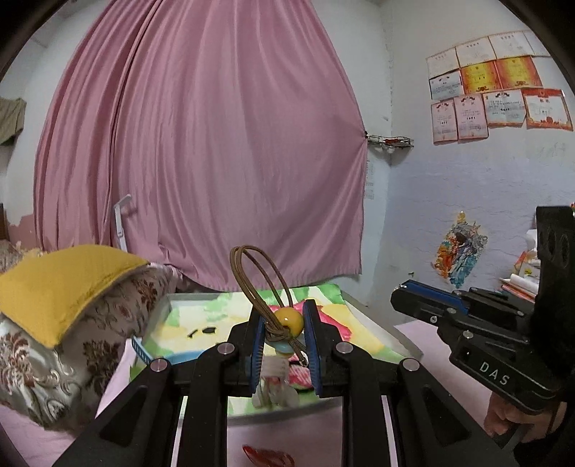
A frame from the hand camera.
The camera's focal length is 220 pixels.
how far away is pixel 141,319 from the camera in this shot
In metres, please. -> Looks like 0.58 metres.
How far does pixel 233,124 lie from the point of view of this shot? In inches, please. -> Around 42 inches.
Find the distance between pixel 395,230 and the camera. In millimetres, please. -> Roughly 1395 millimetres from the viewpoint.
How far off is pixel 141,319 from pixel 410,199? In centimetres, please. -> 153 centimetres or so.
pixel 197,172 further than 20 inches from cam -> yes
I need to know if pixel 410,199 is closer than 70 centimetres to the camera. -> no
